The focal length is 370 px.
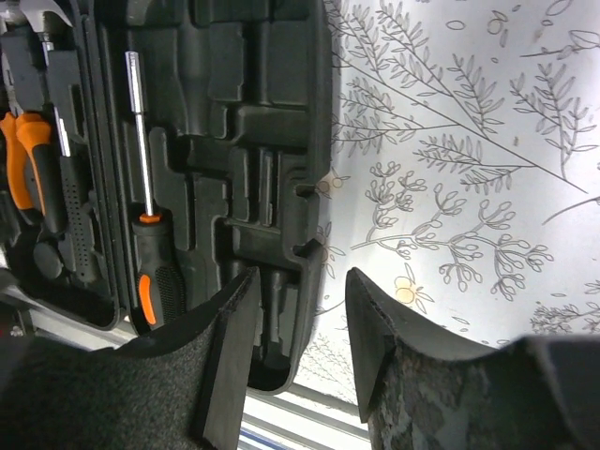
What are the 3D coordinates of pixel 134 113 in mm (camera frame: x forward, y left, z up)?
(224, 104, 71)

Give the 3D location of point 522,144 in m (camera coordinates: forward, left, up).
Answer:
(0.170, -0.103, 0.039)

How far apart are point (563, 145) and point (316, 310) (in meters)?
0.16

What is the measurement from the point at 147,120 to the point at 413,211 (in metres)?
0.17

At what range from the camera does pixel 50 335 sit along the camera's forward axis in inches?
15.77

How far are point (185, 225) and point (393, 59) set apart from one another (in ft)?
0.51

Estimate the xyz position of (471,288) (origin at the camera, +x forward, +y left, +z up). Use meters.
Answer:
(0.199, -0.092, -0.032)

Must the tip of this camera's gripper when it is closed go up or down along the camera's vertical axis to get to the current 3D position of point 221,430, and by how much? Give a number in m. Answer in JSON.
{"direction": "down", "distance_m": 0.026}

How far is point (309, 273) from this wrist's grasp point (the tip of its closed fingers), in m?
0.06

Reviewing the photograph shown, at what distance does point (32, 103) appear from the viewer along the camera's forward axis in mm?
261

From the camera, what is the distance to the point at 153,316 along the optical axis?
26.3 cm

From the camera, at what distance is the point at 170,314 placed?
0.864 ft

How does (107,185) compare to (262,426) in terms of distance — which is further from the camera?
(262,426)

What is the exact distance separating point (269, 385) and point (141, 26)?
235 mm

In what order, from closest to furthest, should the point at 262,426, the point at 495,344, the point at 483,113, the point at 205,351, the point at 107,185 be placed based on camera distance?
the point at 205,351
the point at 483,113
the point at 495,344
the point at 107,185
the point at 262,426

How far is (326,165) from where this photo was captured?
0.19 m

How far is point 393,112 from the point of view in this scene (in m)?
0.19

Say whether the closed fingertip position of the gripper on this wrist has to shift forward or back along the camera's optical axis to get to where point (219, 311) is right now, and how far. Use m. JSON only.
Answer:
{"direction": "back", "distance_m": 0.054}

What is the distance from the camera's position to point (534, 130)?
0.546ft

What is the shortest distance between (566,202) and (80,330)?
422 mm

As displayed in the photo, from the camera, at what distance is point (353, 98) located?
19.5 centimetres

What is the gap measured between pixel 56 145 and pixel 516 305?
328 mm

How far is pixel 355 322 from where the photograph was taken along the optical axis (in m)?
0.11

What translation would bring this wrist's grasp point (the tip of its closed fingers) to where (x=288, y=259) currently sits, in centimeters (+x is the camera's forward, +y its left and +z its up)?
(6.4, 0.8, 0.1)

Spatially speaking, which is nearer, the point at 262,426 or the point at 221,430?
the point at 221,430

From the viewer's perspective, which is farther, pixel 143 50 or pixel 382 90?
pixel 143 50

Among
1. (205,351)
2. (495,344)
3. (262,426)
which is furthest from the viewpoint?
(262,426)
